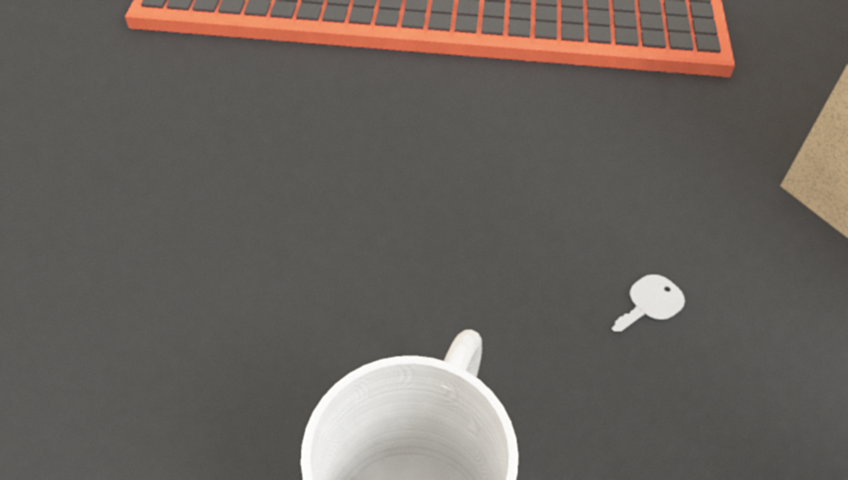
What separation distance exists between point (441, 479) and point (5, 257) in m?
0.28

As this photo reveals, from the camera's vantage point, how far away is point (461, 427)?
0.34 m

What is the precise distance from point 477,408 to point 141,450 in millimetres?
176

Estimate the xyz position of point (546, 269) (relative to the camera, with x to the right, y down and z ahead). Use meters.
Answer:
(0.070, 0.017, 0.457)

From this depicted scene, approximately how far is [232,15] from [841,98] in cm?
40.1

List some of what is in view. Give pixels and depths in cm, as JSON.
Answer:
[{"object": "mug", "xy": [412, 422], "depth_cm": 35.5}]

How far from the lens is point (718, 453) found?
1.281 feet

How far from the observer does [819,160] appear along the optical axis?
1.534 feet

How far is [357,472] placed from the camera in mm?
376

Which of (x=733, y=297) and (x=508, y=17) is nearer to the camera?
(x=733, y=297)

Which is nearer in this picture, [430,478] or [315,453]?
[315,453]

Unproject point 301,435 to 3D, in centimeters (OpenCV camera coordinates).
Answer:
(-6.0, 9.6, 39.2)

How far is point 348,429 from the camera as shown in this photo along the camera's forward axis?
0.34 meters

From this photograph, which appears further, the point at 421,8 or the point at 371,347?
the point at 421,8

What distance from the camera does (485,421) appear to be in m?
0.32

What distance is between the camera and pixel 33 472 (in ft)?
1.24

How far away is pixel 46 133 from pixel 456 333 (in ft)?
0.99

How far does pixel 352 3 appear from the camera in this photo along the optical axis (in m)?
0.59
